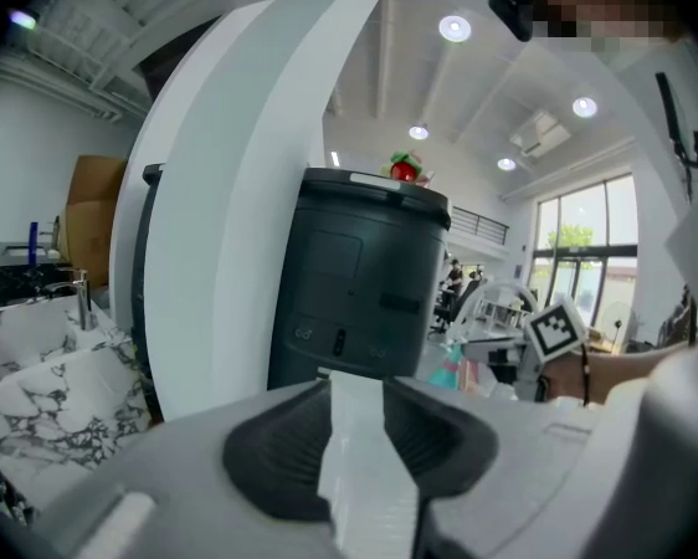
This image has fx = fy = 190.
sensor-to-spot at 272,155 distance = 32.6 cm.
the spot at 255,167 camera depth = 28.7 cm.
3D distance between the spot at 448,222 and the spot at 272,155 = 54.7 cm.
the spot at 425,288 distance from lens = 56.4 cm.
relative depth the spot at 221,210 wrt the spot at 414,424 = 17.6 cm.
the spot at 448,222 range from camera = 57.2 cm.
